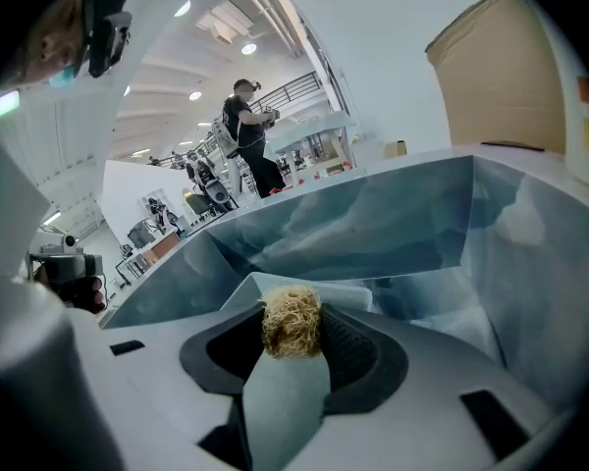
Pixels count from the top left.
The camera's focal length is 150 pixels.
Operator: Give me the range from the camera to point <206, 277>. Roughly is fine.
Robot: Around 8 inches.
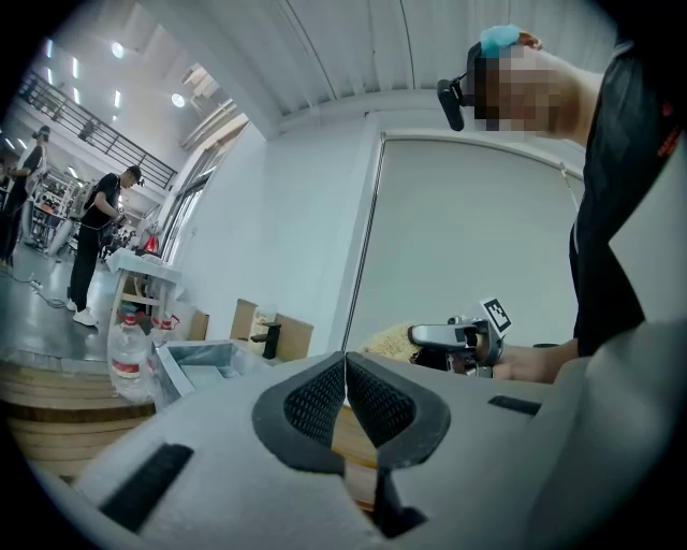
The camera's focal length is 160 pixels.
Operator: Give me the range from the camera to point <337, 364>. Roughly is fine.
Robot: Around 4 inches.
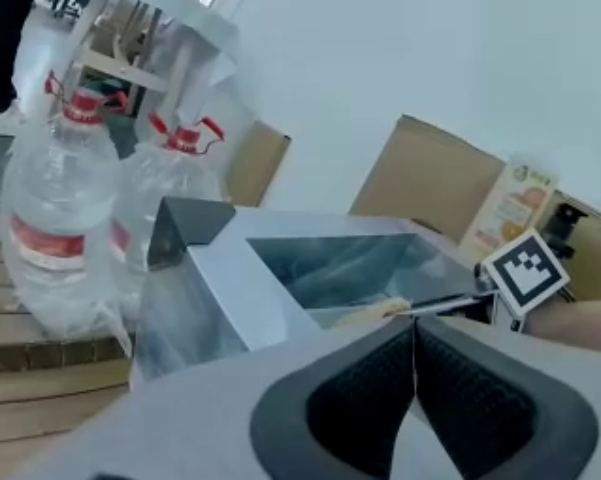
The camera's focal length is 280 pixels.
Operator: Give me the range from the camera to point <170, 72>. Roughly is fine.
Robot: Around 39 inches.
